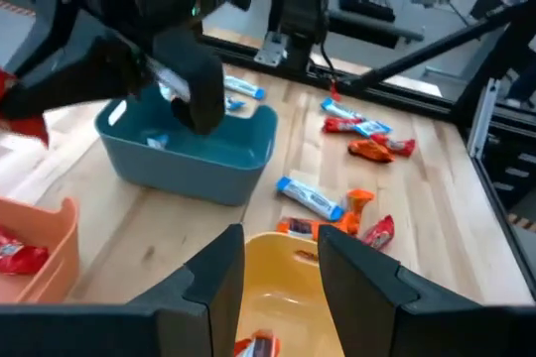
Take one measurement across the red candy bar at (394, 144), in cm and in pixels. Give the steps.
True size ~ 6.8 cm
Endpoints: (376, 142), (414, 148)
Size in pixels = sqrt((414 - 376)**2 + (148 - 142)**2) = 38 px
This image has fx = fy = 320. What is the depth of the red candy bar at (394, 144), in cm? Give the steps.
Depth = focal length * true size / size in pixels = 320 * 6.8 / 38 = 57.3 cm
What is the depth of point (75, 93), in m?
0.200
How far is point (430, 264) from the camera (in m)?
0.393
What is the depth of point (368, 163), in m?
0.519
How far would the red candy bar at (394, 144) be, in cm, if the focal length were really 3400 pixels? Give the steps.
Depth = focal length * true size / size in pixels = 3400 * 6.8 / 38 = 608.4 cm
